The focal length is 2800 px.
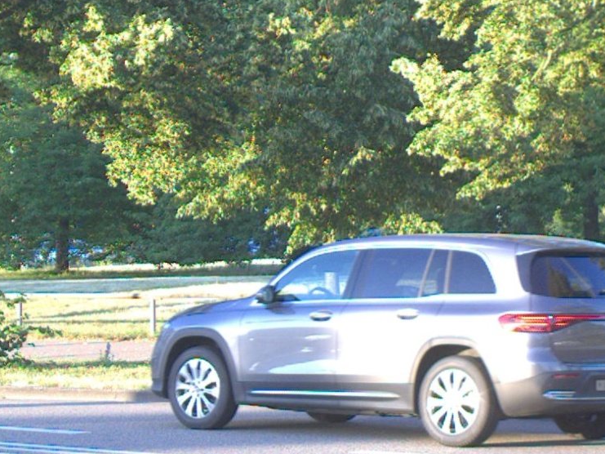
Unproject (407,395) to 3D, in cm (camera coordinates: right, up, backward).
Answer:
(83, -131, -2197)

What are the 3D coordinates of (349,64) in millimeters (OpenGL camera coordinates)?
(669, 2324, -40507)

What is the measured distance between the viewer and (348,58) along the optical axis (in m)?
40.7

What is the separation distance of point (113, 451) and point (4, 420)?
12.3 ft

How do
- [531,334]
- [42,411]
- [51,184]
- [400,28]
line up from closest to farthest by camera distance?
[531,334] < [42,411] < [400,28] < [51,184]

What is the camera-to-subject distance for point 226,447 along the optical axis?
21.6 m

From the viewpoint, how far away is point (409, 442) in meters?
22.4

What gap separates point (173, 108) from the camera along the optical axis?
110ft

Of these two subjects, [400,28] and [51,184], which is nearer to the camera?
[400,28]

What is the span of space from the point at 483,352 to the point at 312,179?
17.0 m

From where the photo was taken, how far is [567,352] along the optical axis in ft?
69.4

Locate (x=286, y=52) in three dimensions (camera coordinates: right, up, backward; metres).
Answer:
(-0.19, 2.05, -33.19)

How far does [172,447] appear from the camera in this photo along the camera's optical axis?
21.6 m

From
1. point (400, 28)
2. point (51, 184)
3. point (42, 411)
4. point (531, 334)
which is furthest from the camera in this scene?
point (51, 184)

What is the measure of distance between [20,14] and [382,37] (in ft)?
24.0

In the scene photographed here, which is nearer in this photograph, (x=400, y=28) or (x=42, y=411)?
(x=42, y=411)

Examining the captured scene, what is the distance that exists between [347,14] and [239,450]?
1932 cm

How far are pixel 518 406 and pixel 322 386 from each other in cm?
197

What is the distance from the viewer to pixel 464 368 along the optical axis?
2197 centimetres

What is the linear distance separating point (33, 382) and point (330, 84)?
9.91m

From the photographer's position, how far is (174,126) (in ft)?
113

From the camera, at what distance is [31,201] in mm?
78658
